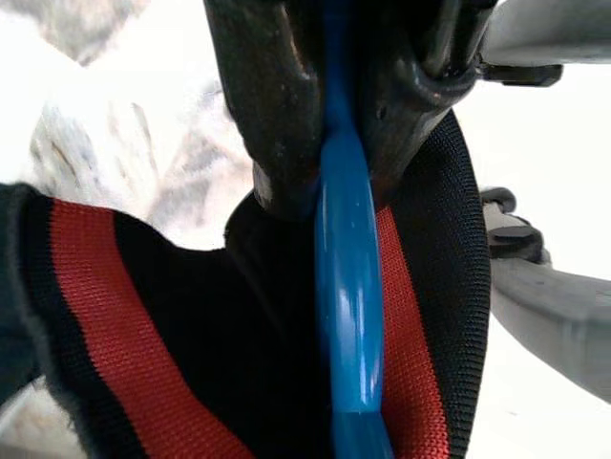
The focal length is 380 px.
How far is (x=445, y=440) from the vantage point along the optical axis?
0.228ft

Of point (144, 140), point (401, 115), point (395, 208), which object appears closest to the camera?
point (401, 115)

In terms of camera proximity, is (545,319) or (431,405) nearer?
(431,405)

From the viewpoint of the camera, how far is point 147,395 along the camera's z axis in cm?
7.1

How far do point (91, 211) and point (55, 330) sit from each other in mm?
28

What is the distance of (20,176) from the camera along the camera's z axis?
0.91 metres

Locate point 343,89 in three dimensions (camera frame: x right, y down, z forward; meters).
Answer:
(0.006, -0.024, 0.062)

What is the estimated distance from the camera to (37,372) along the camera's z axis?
0.08 meters

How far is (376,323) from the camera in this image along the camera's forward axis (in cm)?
6.3

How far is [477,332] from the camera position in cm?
8.5

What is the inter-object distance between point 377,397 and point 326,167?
0.130ft

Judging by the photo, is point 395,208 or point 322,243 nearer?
point 322,243

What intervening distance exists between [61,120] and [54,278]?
956 mm

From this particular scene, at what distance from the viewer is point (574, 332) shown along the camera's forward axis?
0.769 ft

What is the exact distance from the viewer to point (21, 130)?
87.1cm

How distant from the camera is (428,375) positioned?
0.08 m

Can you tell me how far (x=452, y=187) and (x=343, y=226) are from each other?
0.05 m

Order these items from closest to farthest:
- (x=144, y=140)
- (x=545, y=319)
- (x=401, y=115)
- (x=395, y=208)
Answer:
(x=401, y=115) → (x=395, y=208) → (x=545, y=319) → (x=144, y=140)

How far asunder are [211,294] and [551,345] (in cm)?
25.3

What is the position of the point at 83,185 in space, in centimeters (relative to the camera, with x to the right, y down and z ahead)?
(-51.7, -11.4, 87.9)

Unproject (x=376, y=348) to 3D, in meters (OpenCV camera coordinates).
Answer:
(0.012, 0.019, 0.063)

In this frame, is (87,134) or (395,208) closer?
(395,208)
